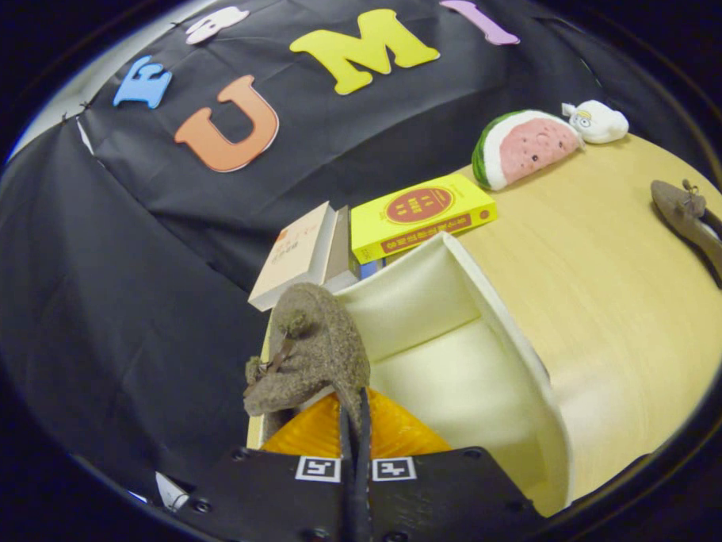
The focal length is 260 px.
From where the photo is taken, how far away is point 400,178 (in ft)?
2.382

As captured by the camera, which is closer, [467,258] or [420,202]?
[467,258]

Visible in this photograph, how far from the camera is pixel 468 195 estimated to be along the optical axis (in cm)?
42.3

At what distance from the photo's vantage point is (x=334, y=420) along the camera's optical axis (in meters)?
0.103

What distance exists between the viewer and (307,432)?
0.090m

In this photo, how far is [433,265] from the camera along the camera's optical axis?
0.208 meters

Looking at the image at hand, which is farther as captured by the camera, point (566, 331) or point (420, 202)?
point (420, 202)

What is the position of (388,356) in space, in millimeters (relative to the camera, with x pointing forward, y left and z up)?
(294, -34, -120)

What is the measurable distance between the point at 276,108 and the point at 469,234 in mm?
655

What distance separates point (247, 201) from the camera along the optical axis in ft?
2.448

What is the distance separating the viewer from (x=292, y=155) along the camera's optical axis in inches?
26.17

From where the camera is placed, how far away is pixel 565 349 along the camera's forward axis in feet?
0.639

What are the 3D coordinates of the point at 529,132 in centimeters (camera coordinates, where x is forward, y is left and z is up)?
(35.0, -33.5, 32.2)

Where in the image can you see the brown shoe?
(314, 359)

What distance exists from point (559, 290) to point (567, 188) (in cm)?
27.3

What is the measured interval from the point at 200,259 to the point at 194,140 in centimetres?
49.3

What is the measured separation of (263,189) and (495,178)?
0.655 meters

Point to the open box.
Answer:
(524, 359)
